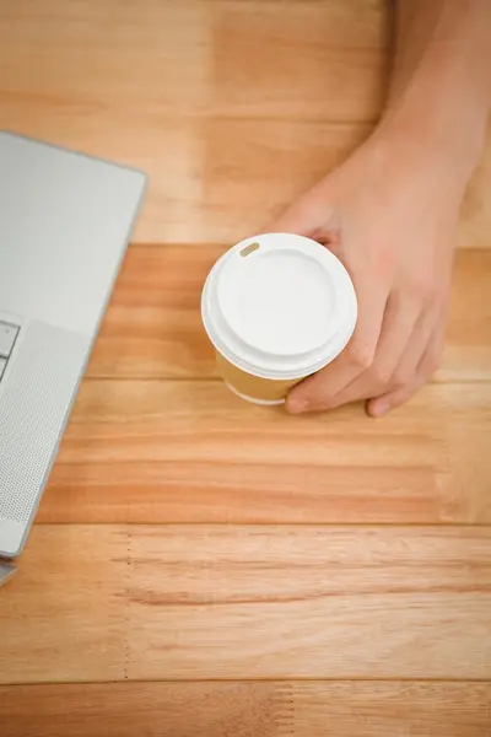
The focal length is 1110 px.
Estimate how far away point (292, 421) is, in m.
0.718
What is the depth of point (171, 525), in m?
0.695
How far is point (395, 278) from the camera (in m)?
0.694
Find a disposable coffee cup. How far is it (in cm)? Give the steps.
Pixel: (276, 313)
Edges: (243, 398), (307, 238)
Size in the image = sqrt((307 - 243)^2 + (398 - 238)^2) = 172 px
Actual size ≈ 9.8 cm
Distance from the camera = focal length * actual size / size in the image = 1110 * 9.8 / 172 = 63.2 cm
